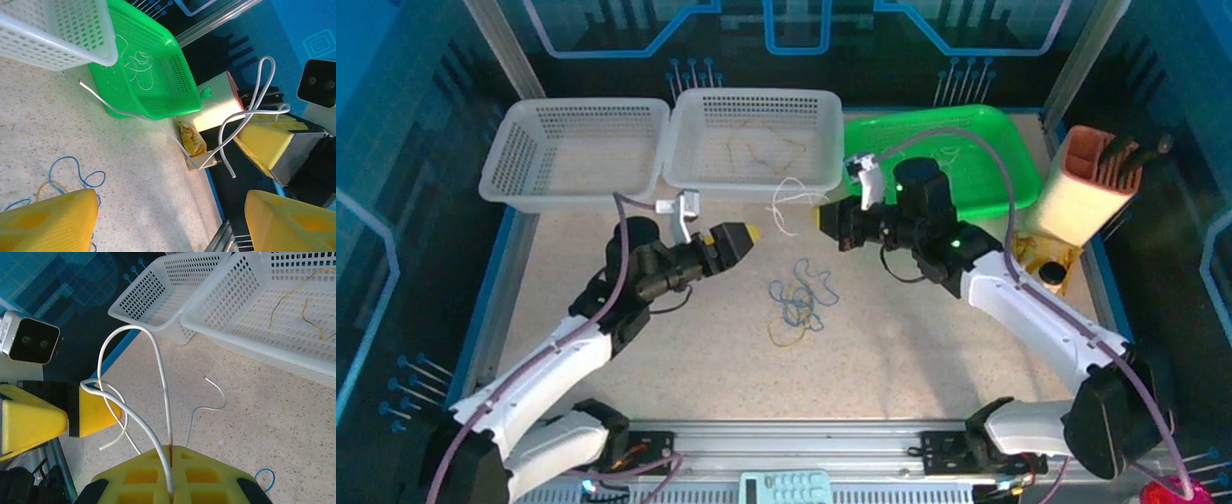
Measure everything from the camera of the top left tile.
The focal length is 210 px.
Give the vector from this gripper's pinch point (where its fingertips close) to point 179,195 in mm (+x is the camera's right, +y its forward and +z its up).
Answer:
(28, 438, -147)

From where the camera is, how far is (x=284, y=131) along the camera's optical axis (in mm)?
164

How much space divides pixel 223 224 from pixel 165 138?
39.7 centimetres

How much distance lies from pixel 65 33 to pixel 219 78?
44.2 cm

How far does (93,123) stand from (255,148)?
0.961 feet

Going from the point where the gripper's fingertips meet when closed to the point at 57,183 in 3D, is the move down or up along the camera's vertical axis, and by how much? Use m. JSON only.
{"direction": "down", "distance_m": 0.045}

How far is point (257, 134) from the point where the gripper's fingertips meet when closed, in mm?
107

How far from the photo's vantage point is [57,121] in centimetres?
31.1

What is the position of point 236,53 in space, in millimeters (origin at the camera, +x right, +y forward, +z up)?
(256, 760, 271)

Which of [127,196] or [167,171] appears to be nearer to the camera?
[127,196]

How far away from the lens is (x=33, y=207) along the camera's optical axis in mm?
73

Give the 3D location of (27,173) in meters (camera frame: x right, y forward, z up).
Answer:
(-0.175, 0.253, -0.059)

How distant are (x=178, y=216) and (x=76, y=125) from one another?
1.063 ft

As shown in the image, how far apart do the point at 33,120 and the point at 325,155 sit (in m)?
0.346

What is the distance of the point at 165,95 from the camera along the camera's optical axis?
0.657 m

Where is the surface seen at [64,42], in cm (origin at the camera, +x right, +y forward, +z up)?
(-12.0, 23.3, 9.6)

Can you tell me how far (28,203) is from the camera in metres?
0.242

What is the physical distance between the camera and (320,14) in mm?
632

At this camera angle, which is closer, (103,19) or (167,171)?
(103,19)

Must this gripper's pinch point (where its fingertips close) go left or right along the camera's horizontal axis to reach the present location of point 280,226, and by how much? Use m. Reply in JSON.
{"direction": "right", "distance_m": 0.035}

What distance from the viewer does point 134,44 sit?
0.569 metres

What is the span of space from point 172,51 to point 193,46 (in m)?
0.224

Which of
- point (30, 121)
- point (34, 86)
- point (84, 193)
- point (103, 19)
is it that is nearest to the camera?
point (84, 193)

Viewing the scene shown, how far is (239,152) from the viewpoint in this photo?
2.432 ft

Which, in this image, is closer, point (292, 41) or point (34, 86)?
point (34, 86)

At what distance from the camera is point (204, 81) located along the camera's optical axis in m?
0.821

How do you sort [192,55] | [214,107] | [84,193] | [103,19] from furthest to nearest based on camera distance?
[192,55] → [214,107] → [103,19] → [84,193]
